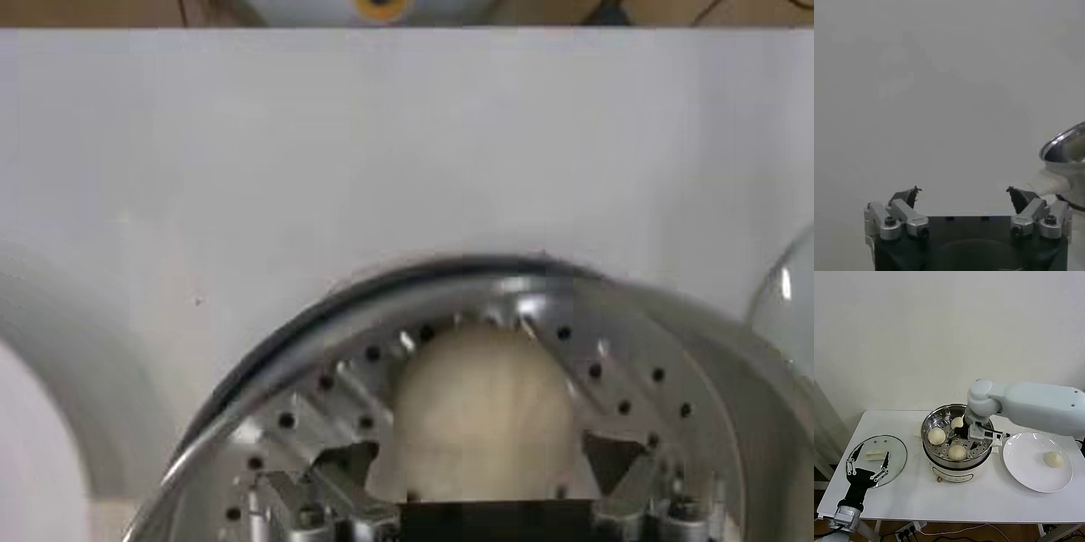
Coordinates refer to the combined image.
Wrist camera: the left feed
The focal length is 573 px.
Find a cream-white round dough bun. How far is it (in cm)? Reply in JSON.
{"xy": [486, 402], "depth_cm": 22.6}
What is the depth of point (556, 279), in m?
0.186
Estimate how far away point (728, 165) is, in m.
0.424
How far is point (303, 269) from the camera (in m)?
0.374
